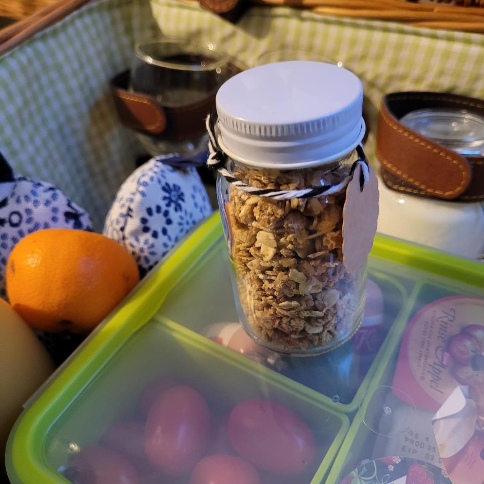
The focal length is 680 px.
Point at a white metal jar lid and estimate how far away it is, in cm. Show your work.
Pixel: (290, 114)
Opposite edges: (219, 121), (361, 108)
Size in the image = sqrt((361 - 219)^2 + (121 - 108)^2) = 143 px
Physical size ≈ 5.2 cm
Distance from the camera = focal length * physical size / size in the image = 680 * 5.2 / 143 = 24.7 cm
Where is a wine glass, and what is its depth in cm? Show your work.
Pixel: (178, 86)
Opposite edges: (176, 152), (179, 38)
Size in the image = sqrt((179 - 176)^2 + (152 - 38)^2) = 114 px
Physical size ≈ 7.5 cm
Distance from the camera = focal length * physical size / size in the image = 680 * 7.5 / 114 = 44.7 cm
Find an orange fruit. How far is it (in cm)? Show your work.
Pixel: (68, 278)
Opposite edges: (7, 284), (138, 272)
Size in the image = sqrt((138 - 7)^2 + (284 - 272)^2) = 132 px
Physical size ≈ 6.2 cm
Distance from the camera = focal length * physical size / size in the image = 680 * 6.2 / 132 = 31.9 cm
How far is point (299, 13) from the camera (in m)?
0.40
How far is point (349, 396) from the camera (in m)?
0.30
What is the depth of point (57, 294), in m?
0.31
